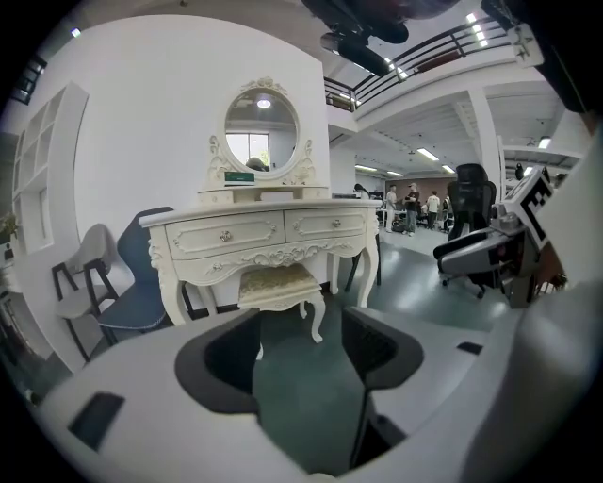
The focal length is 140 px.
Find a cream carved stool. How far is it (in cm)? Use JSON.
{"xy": [281, 287], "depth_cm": 53.1}
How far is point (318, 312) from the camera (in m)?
0.594
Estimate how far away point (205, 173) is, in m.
0.578
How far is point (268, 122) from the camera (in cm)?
64.9
